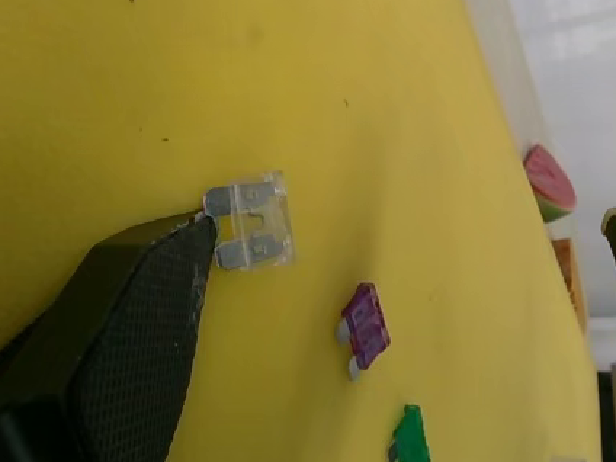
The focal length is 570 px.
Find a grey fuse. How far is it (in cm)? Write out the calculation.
Pixel: (252, 223)
Opposite edges: (242, 180), (255, 266)
Apparent span = sqrt((255 - 242)**2 + (266 - 180)**2) = 87 px
Actual span ~ 1.6 cm
Distance = focal length * actual span / apparent span = 570 * 1.6 / 87 = 10.5 cm
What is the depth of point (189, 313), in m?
0.081
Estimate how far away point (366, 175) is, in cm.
16.1
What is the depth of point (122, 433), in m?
0.063
